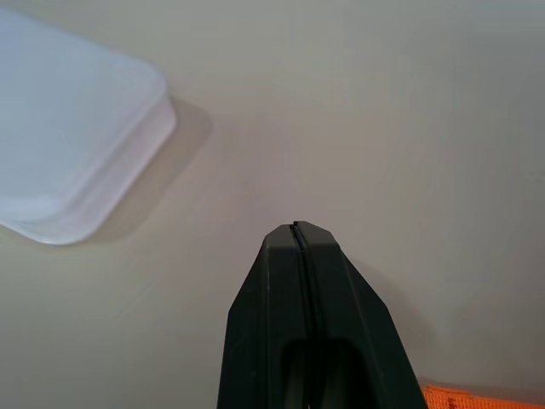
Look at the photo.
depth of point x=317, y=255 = 3 in
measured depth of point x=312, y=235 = 3 in
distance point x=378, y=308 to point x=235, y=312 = 1 in
